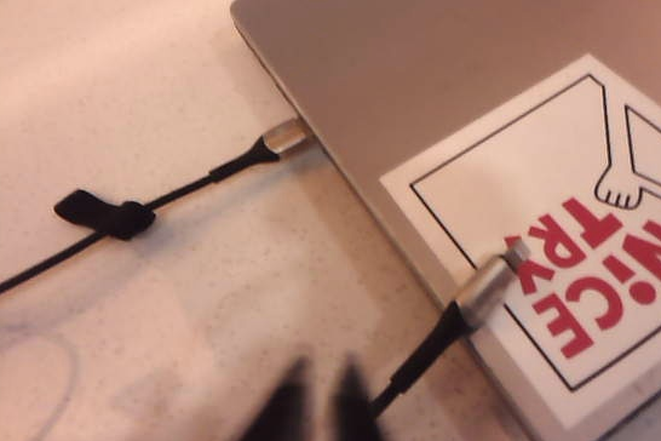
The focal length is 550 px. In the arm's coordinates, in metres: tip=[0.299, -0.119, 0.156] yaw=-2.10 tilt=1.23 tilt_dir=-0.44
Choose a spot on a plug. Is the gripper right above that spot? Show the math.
Plug: at (289, 136)
Spot straight below the gripper: below the image
Error right in the image ≈ -0.039 m
Error up in the image ≈ 0.112 m
Image right, in the arm's axes = (cos(yaw), sin(yaw)) = (cos(-2.10), sin(-2.10)) = (-0.505, -0.863)
Image up, in the arm's axes = (-sin(yaw), cos(yaw)) = (0.863, -0.505)
Move = error right * image right + error up * image up = -0.039 * (-0.505, -0.863) + 0.112 * (0.863, -0.505) = (0.116, -0.023) m
Target = tip + move = (0.299, -0.119) + (0.116, -0.023) = (0.415, -0.142) m
Distance to move = sqrt(0.116^2 + (-0.023)^2) = 0.118 m
Lined up (within 0.02 m)? 0.118 >= 0.02, so no
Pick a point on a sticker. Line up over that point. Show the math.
Sticker: at (585, 251)
Spot straight below the gripper: below the image
Error right in the image ≈ 0.058 m
Error up in the image ≈ 0.050 m
Image right, in the arm's axes = (cos(yaw), sin(yaw)) = (cos(-2.10), sin(-2.10)) = (-0.505, -0.863)
Image up, in the arm's axes = (-sin(yaw), cos(yaw)) = (0.863, -0.505)
Move = error right * image right + error up * image up = 0.058 * (-0.505, -0.863) + 0.050 * (0.863, -0.505) = (0.014, -0.075) m
Target = tip + move = (0.299, -0.119) + (0.014, -0.075) = (0.313, -0.194) m
Distance to move = sqrt(0.014^2 + (-0.075)^2) = 0.076 m
Lined up already (within 0.02 m)? 0.076 >= 0.02, so no
